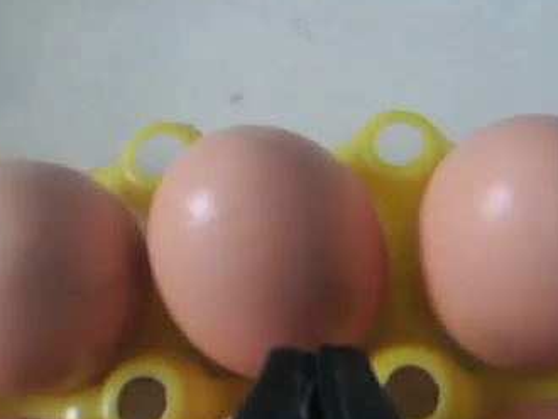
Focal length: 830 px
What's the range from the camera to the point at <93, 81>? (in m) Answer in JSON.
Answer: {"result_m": 0.228}
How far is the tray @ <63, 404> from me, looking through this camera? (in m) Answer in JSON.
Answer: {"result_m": 0.153}
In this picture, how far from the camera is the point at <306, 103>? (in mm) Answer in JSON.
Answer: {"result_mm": 217}
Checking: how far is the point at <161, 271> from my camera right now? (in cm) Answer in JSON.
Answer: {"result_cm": 14.0}
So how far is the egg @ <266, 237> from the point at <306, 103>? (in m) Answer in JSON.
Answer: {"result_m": 0.092}
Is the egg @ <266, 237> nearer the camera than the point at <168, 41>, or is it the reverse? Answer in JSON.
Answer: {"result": "egg @ <266, 237>"}
